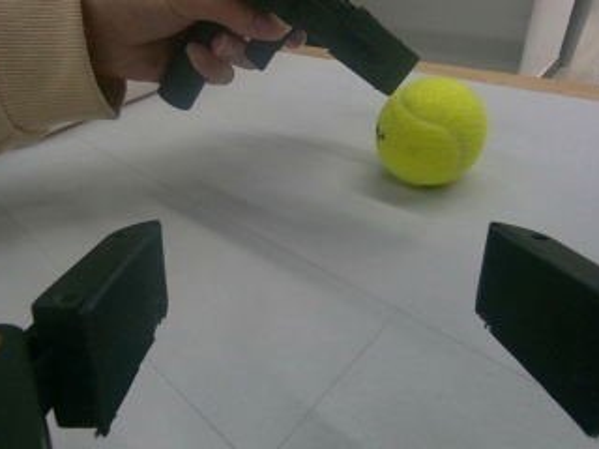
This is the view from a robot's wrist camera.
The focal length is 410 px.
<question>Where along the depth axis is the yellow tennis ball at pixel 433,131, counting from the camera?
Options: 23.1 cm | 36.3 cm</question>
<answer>23.1 cm</answer>
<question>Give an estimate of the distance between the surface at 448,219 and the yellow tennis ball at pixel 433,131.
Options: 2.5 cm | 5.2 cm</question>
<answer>5.2 cm</answer>
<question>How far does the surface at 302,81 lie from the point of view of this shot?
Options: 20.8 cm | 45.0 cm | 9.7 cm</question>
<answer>45.0 cm</answer>
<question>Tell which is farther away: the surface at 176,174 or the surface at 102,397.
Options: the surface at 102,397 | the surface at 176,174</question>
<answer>the surface at 176,174</answer>
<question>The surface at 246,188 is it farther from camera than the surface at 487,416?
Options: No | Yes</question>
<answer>Yes</answer>
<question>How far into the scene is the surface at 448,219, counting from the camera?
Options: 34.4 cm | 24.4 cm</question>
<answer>24.4 cm</answer>
